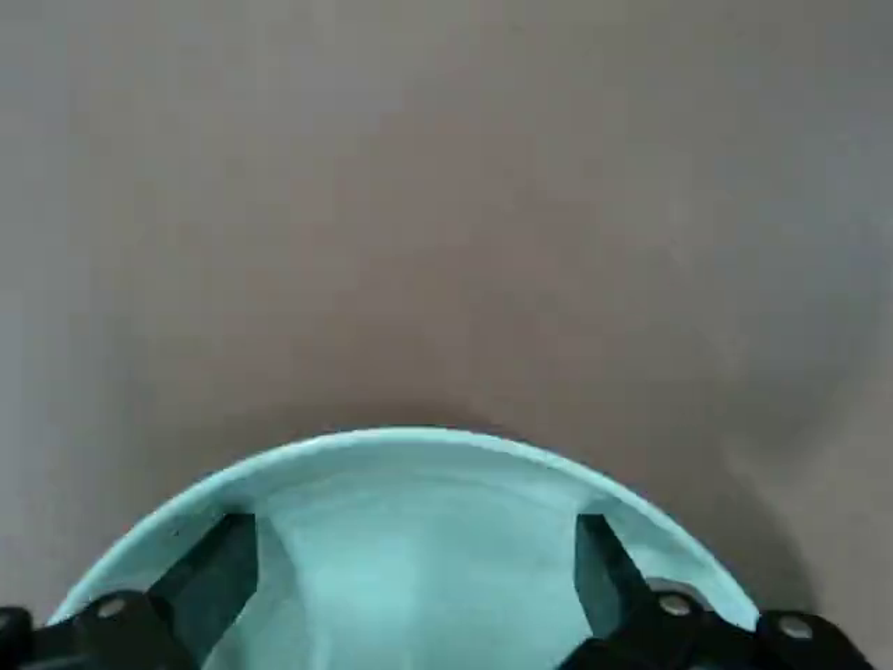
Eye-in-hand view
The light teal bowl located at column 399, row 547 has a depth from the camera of 0.150 m.
